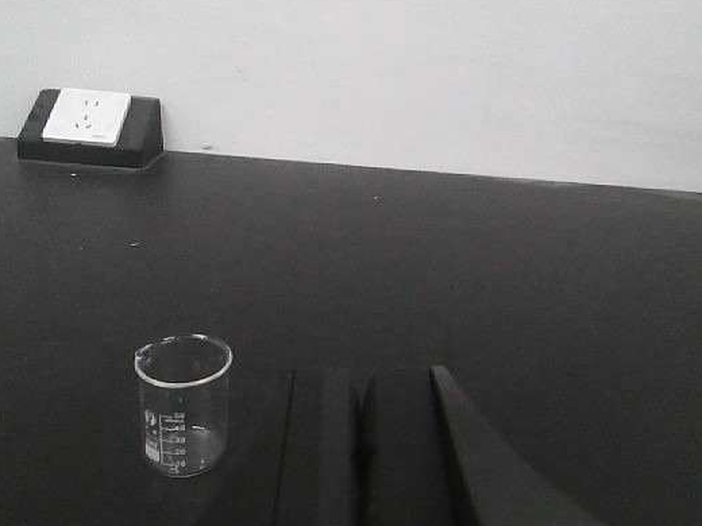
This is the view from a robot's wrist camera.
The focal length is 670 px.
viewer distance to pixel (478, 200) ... 31.3 inches
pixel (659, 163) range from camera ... 34.6 inches
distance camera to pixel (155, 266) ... 22.7 inches
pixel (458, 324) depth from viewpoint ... 20.5 inches
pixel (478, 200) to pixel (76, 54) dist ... 20.8 inches
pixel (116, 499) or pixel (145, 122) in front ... pixel (116, 499)
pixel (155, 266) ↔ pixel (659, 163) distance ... 26.1 inches
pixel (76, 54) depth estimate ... 32.8 inches
